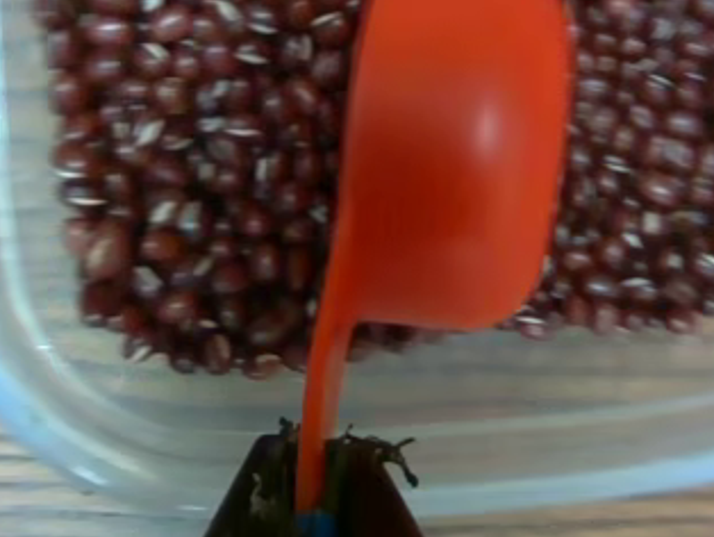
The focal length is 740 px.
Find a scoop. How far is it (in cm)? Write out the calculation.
Position in the image: (462, 69)
Edges: (336, 226), (543, 257)
Apparent size = √((543 − 336)² + (257 − 226)²) = 209 px
True size ≈ 3.0 cm
Distance = focal length × true size ÷ apparent size = 740 × 3.0 ÷ 209 = 10.6 cm
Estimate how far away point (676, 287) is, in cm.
14.5
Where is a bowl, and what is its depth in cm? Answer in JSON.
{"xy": [574, 417], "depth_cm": 18.5}
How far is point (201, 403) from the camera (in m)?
0.17
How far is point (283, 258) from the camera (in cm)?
12.9
